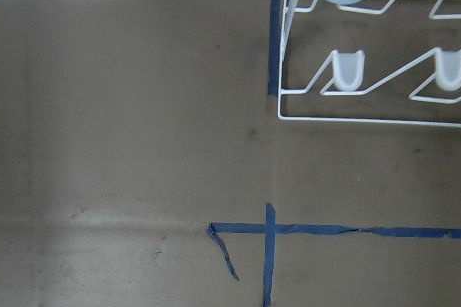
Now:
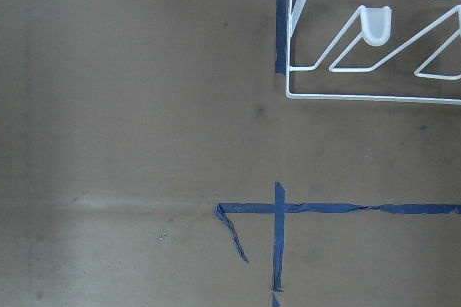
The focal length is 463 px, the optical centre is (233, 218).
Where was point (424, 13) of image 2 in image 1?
[421, 35]
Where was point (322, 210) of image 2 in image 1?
[313, 231]
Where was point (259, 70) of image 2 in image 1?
[252, 92]
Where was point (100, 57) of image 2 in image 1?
[97, 79]
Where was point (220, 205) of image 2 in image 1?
[212, 224]
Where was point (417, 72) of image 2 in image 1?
[412, 96]
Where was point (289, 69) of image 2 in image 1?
[281, 92]
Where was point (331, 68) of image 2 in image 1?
[323, 92]
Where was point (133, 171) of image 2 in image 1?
[129, 190]
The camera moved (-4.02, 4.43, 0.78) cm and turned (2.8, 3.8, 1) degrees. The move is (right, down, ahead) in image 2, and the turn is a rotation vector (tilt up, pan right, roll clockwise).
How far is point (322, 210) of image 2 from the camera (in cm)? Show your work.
Same point in image 1: (313, 231)
Lens distortion: small
Without the rotation = (313, 231) rotated by (-2.8, -3.8, -1) degrees = (282, 252)
Parallax in y = 252 - 210 = 42 px
Pixels from centre = 252 - 218 = 34 px
Depth = (focal length · move down - pixels from centre · move ahead) / parallax = (463 · 4.43 - 34 · 0.78) / 42 = (2051.09 - 26.52) / 42 = 2024.57 / 42 = 48.2 cm
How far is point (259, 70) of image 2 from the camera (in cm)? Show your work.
Same point in image 1: (252, 92)
Lens distortion: small
Without the rotation = (252, 92) rotated by (-2.8, -3.8, -1) degrees = (219, 116)
Parallax in y = 116 - 70 = 46 px
Pixels from centre = 116 - 218 = -102 px
Depth = (focal length · move down - pixels from centre · move ahead) / parallax = (463 · 4.43 - (-102) · 0.78) / 46 = (2051.09 - (-79.56)) / 46 = 2130.65 / 46 = 46.3 cm
